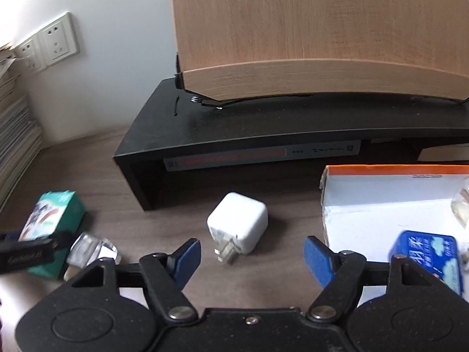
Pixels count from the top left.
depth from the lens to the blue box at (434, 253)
~14.1 centimetres.
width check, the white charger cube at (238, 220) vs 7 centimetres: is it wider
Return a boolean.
False
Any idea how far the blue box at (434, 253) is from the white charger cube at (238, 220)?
~16.0 centimetres.
